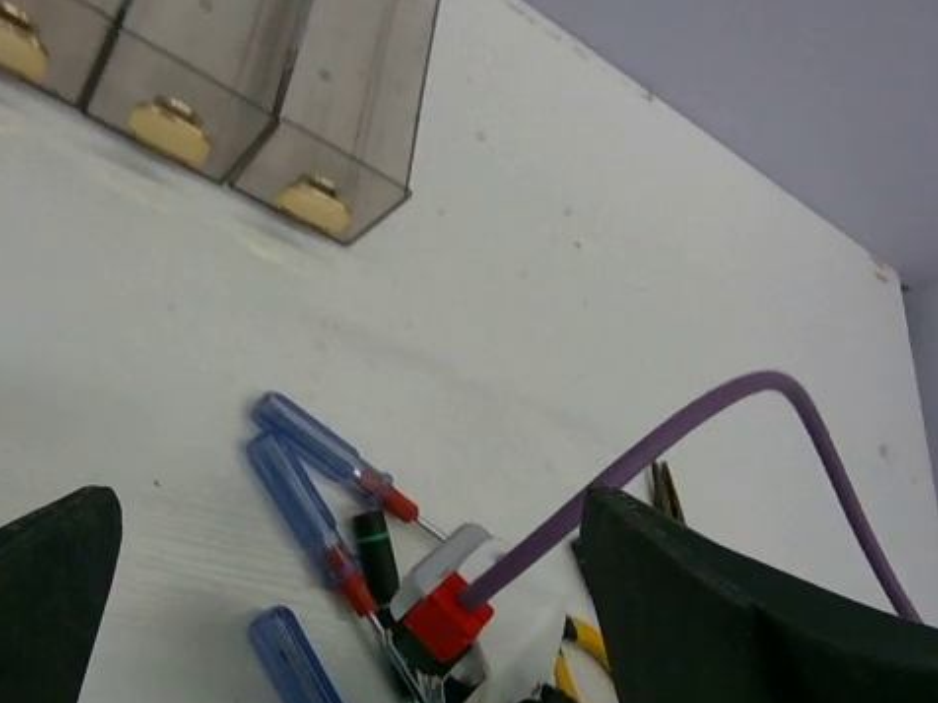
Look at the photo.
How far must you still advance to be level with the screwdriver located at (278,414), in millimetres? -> about 159 millimetres
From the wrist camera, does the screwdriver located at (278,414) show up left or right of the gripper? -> left
